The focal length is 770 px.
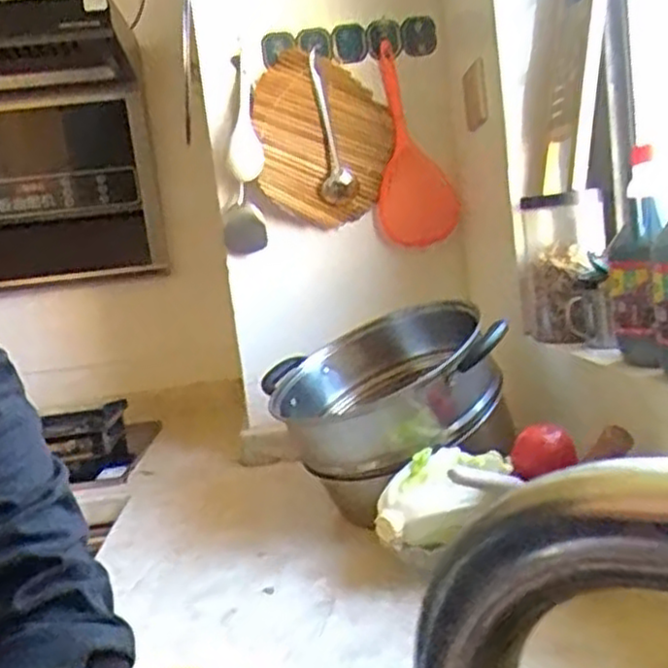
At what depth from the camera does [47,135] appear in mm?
1755

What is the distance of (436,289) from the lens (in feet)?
4.987

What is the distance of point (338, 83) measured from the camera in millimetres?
1282

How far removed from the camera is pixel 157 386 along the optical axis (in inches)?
77.90

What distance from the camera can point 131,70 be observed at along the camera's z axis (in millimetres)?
1712

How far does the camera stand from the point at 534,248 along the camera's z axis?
102.5 centimetres

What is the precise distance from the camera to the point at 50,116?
1756 millimetres

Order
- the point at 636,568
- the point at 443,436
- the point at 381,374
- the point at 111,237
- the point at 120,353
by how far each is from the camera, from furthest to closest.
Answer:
1. the point at 120,353
2. the point at 111,237
3. the point at 381,374
4. the point at 443,436
5. the point at 636,568

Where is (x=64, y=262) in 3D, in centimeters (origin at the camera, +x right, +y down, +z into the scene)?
(-62.0, -16.4, 176.3)

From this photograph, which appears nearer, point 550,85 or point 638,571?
point 638,571

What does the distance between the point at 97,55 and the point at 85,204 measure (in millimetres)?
387

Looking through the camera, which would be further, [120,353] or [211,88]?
[120,353]

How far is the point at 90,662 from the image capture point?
324 mm

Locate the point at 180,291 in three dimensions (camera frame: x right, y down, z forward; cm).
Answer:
(-38.9, -10.7, 193.7)

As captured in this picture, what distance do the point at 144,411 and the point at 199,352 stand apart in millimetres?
212

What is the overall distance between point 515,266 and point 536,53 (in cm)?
29.7

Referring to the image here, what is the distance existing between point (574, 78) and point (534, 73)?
4.76 inches

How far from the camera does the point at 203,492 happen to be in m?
1.336

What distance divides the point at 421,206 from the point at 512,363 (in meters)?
0.351

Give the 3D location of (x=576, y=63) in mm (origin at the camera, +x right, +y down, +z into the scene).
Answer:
(294, -328, 929)

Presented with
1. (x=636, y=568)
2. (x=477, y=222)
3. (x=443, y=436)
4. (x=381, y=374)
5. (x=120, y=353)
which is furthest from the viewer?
(x=120, y=353)

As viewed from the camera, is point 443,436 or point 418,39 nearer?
point 443,436

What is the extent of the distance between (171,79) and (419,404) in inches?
42.84
